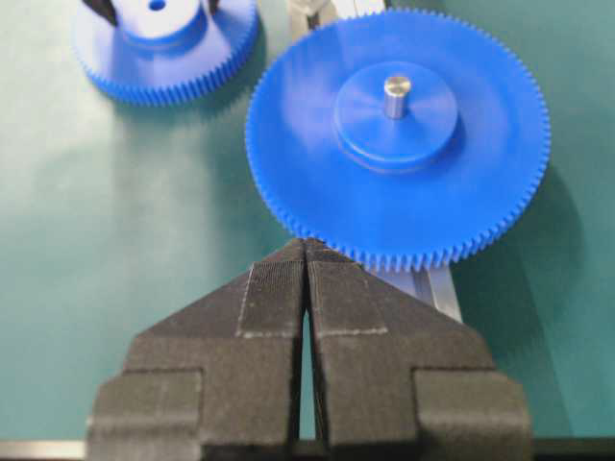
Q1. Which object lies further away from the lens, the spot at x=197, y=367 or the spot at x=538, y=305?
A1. spot at x=538, y=305

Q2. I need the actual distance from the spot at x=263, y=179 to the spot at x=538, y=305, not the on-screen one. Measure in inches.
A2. 6.0

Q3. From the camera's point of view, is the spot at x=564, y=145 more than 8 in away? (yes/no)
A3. Yes

